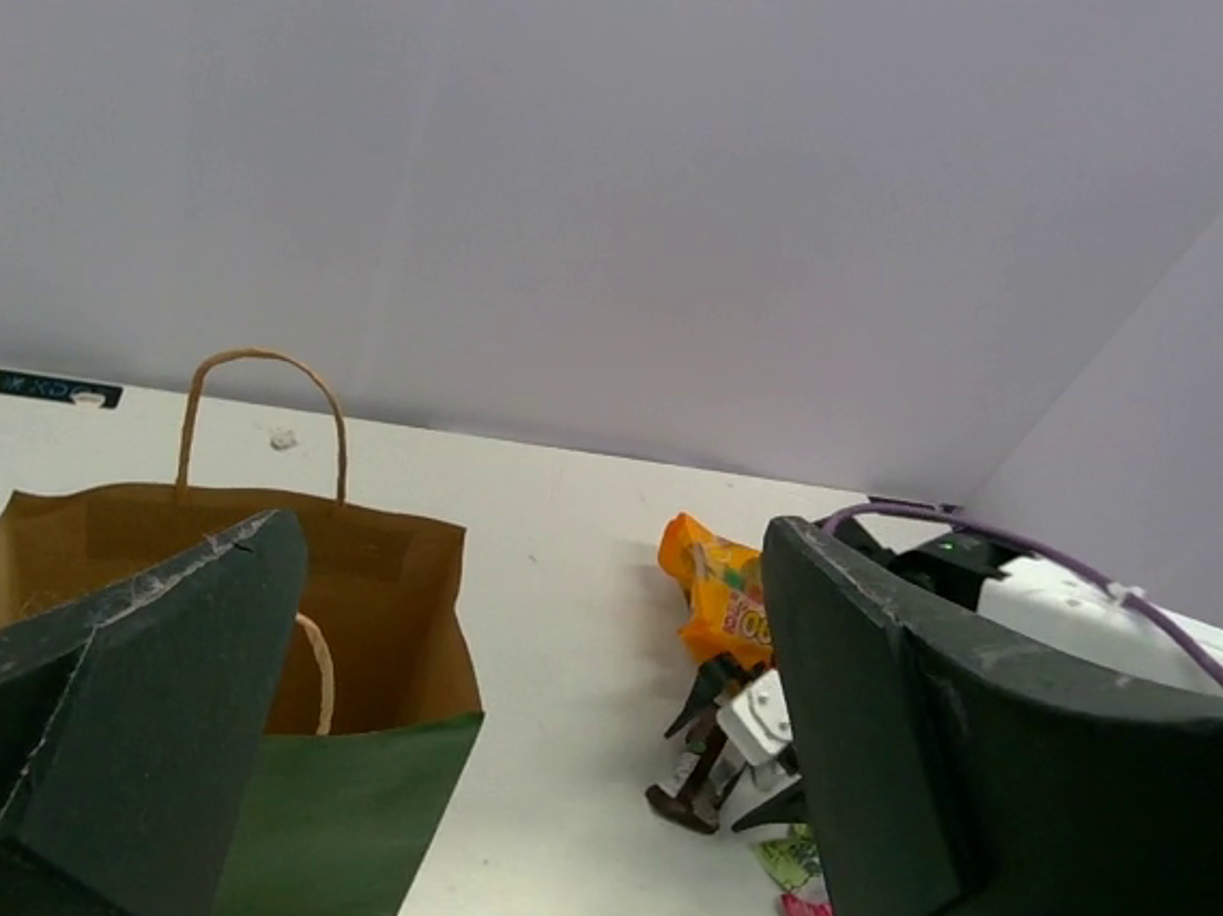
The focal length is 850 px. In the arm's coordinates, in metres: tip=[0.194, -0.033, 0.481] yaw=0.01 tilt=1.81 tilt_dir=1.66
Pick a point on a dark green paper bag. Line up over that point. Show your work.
Dark green paper bag: pixel (342, 811)
Spot straight below the gripper: below the image
Offset right in the image: about -0.006 m
Offset up in the image: about 0.092 m
Image right, in the arm's axes = (cos(yaw), sin(yaw)) = (cos(0.01), sin(0.01)) = (1.000, 0.010)
Image up, in the arm's axes = (-sin(yaw), cos(yaw)) = (-0.010, 1.000)
Move = offset right * image right + offset up * image up = -0.006 * (1.000, 0.010) + 0.092 * (-0.010, 1.000) = (-0.007, 0.092) m
Goal = tip + move = (0.194, -0.033) + (-0.007, 0.092) = (0.187, 0.059) m
Length of the move = sqrt((-0.007)^2 + 0.092^2) = 0.092 m
Lined up already (within 0.02 m)? 0.092 >= 0.02, so no
